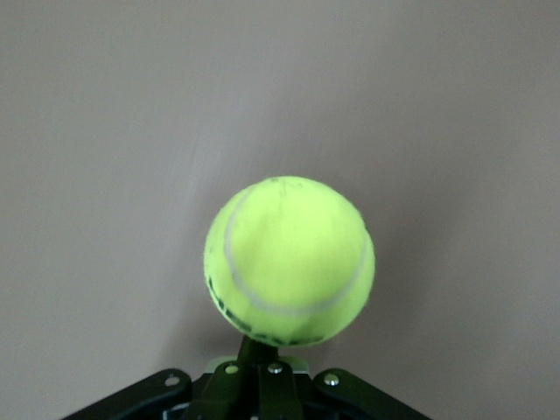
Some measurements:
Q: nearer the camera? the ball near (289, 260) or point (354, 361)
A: Pretty sure it's the ball near (289, 260).
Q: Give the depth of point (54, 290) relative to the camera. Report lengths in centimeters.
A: Point (54, 290) sits about 15.4 cm away.
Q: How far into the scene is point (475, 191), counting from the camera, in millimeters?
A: I'd estimate 158 mm.
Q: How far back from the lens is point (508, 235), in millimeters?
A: Approximately 159 mm.
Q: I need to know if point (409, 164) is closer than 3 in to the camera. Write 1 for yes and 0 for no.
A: 0
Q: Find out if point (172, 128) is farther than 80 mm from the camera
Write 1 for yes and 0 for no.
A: 1
